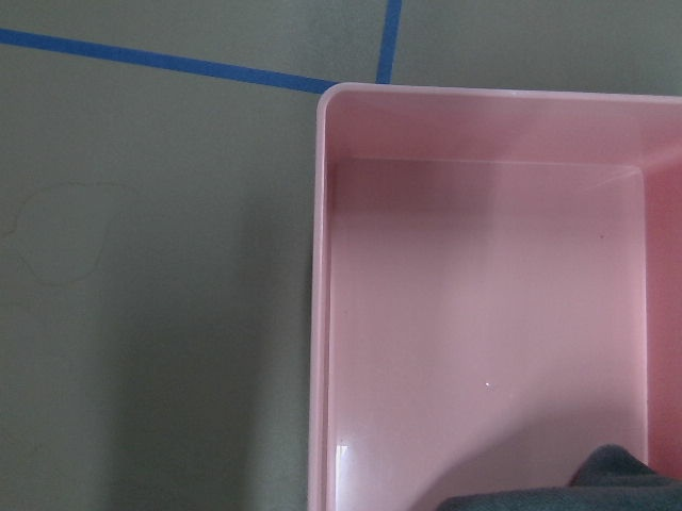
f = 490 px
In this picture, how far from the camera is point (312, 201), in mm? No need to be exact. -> 338
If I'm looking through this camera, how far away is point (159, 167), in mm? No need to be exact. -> 336
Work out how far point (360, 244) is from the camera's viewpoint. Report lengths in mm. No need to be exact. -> 336
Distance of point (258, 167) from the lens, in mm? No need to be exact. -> 339
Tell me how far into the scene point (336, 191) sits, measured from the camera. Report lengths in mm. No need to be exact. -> 337
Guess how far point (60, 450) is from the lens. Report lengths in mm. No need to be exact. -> 323
